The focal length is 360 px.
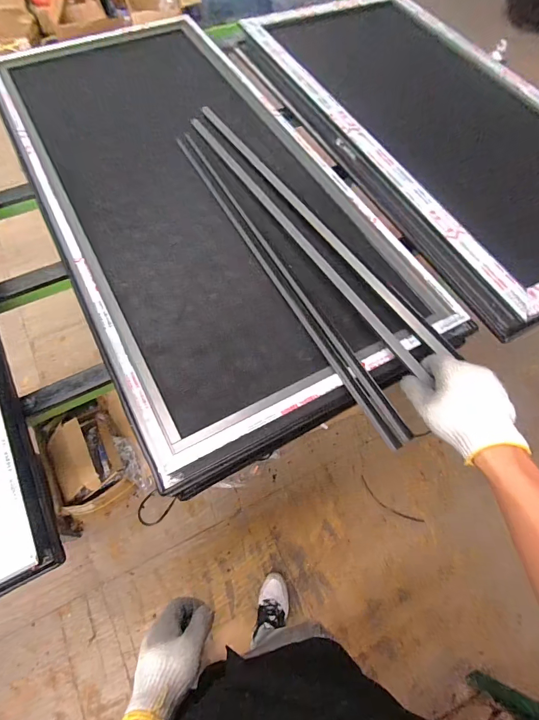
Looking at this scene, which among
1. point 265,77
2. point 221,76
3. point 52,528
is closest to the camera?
point 52,528

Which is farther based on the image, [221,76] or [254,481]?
[254,481]

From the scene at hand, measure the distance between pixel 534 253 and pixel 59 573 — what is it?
1.87 m

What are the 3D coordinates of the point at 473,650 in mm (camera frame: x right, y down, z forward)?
(725, 1037, 1221)

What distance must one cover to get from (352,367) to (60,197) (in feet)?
2.06

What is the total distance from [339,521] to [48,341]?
161.1cm

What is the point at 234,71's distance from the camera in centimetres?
91.0

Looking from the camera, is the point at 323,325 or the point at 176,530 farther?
the point at 176,530

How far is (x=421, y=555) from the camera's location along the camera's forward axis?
4.589 feet

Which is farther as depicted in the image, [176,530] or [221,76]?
[176,530]

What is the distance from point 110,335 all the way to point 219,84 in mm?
704

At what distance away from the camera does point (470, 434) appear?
1.369 feet

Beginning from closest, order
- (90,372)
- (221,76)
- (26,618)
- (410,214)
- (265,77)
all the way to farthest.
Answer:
(90,372) → (410,214) → (221,76) → (265,77) → (26,618)

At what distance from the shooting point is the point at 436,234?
2.454ft

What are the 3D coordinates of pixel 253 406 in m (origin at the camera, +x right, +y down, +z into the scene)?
(-0.024, 0.073, 0.537)

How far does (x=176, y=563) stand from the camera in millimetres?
1323

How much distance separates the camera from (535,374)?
6.346 ft

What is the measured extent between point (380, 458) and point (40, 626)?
4.683ft

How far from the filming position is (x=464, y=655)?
3.995ft

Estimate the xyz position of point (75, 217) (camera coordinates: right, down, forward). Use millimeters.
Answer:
(-358, -257, 681)

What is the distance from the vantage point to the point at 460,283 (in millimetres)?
753

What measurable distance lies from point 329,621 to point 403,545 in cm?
41.5

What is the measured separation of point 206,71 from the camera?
3.032 ft
